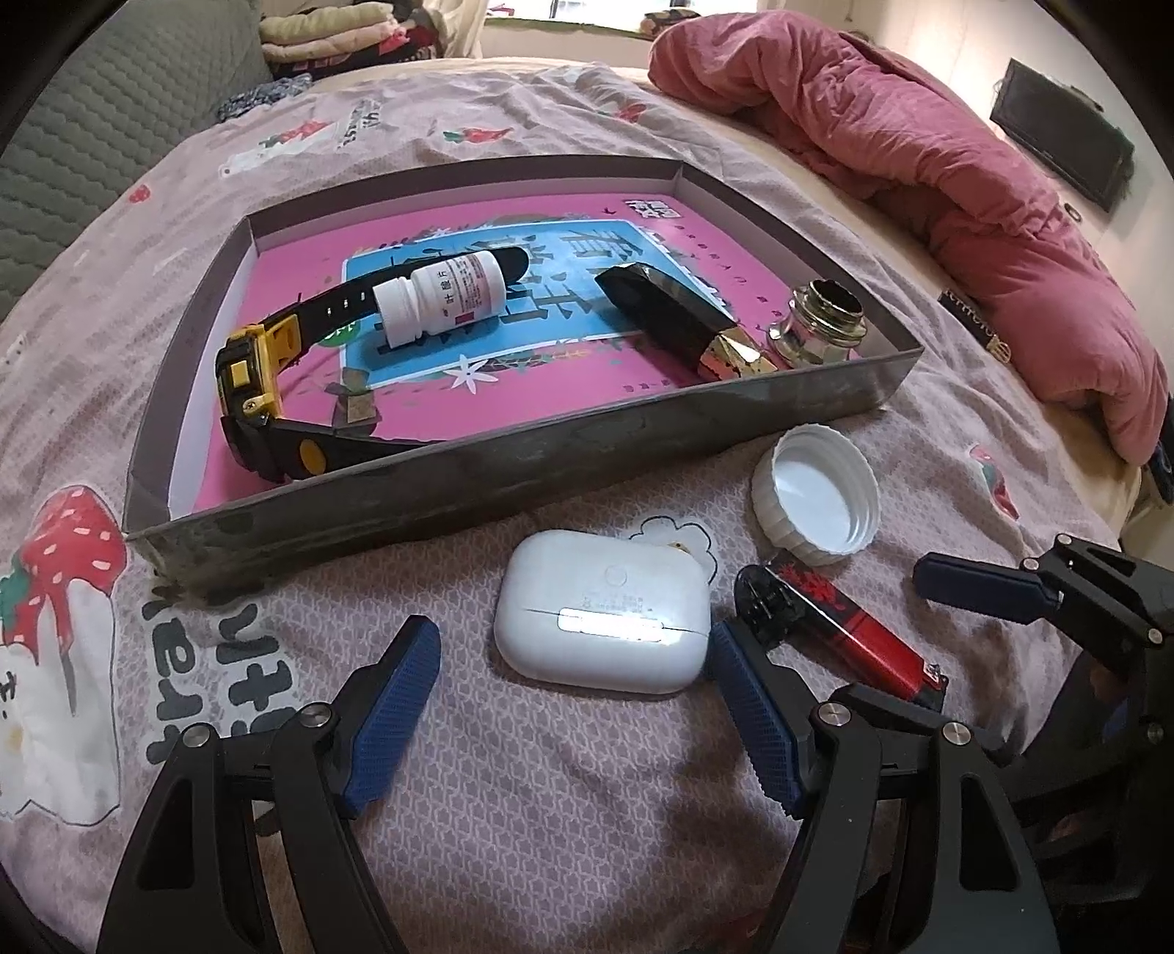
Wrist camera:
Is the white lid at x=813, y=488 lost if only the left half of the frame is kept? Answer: Yes.
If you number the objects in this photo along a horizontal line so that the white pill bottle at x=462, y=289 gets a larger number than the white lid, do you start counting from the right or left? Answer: Right.
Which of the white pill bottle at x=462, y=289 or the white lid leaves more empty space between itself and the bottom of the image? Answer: The white pill bottle.
